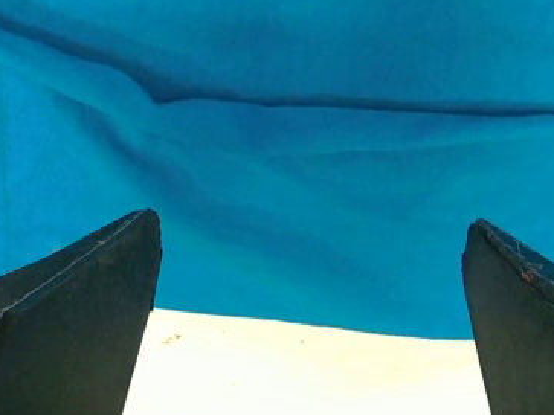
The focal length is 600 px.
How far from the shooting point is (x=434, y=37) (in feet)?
0.631

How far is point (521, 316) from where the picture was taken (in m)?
0.101

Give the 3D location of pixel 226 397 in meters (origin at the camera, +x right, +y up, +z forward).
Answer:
(-0.023, -0.089, 0.292)

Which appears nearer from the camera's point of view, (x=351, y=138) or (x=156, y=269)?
(x=156, y=269)

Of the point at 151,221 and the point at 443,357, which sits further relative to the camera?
the point at 443,357

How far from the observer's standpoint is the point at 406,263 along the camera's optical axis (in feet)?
0.804

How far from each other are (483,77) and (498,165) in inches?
1.46

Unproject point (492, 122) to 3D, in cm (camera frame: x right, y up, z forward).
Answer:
(7.7, 3.0, 20.8)

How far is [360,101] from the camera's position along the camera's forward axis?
0.205 m

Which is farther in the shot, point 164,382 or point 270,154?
point 164,382

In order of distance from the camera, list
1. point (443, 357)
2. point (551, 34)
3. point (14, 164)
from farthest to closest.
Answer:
point (443, 357), point (14, 164), point (551, 34)

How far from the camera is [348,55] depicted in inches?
7.70

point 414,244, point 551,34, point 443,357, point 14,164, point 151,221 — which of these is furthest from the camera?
point 443,357

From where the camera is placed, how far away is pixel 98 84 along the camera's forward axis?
0.200 metres

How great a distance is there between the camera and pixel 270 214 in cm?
23.0

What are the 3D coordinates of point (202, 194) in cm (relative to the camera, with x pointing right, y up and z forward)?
(-2.7, 0.5, 22.4)

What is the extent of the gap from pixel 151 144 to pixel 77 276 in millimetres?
111

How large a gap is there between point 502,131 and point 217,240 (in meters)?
0.115

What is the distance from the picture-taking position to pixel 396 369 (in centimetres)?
28.5

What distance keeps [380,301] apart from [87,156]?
0.431 ft

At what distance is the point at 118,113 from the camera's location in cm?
20.6

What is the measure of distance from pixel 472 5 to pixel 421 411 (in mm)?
204

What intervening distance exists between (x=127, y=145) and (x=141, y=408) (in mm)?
142
